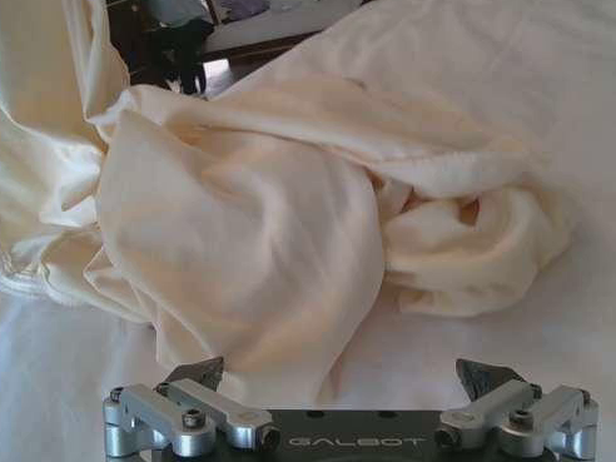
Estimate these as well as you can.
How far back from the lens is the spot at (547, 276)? Approximately 9.8 inches.
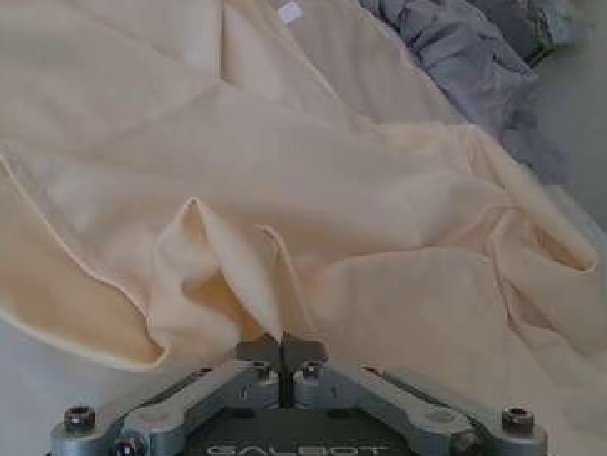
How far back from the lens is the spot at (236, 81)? Approximately 15.3 inches.
